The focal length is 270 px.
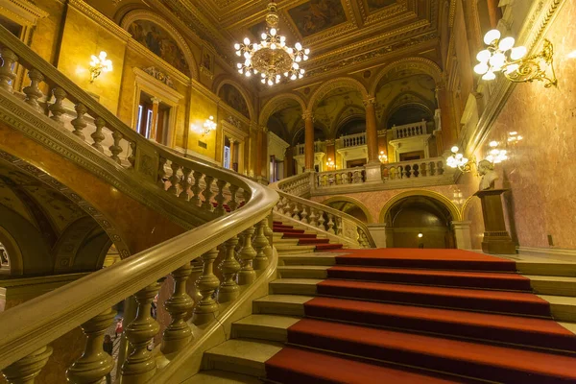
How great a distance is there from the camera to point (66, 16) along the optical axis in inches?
255

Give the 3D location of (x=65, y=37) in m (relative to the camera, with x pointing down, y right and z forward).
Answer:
(-3.67, -5.30, 6.41)

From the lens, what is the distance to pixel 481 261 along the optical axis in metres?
2.68

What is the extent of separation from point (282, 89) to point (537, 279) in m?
12.4

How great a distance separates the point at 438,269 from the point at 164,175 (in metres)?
4.07

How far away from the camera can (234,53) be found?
11703mm

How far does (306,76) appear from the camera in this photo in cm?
1250

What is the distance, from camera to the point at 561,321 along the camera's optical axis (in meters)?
1.90

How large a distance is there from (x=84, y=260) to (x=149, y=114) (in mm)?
4948

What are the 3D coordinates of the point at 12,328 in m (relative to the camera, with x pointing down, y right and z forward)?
(0.45, -0.90, 0.88)

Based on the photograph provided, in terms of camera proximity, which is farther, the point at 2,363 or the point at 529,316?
the point at 529,316

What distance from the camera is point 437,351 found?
1653mm

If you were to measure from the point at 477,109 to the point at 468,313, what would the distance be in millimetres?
5255

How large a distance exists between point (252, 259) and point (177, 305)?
0.94 metres

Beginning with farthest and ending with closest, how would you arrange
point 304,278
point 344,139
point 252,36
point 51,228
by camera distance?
point 344,139, point 252,36, point 51,228, point 304,278

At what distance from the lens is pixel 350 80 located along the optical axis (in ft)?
38.1

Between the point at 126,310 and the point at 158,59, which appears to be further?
the point at 158,59

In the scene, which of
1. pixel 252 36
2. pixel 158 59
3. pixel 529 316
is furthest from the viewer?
pixel 252 36

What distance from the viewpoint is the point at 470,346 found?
1.74m

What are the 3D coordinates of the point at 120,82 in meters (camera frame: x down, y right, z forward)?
(-3.06, -4.66, 7.47)

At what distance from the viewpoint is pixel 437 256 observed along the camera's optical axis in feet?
10.5

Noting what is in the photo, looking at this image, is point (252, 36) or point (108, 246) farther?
point (252, 36)

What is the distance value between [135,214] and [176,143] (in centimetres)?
568
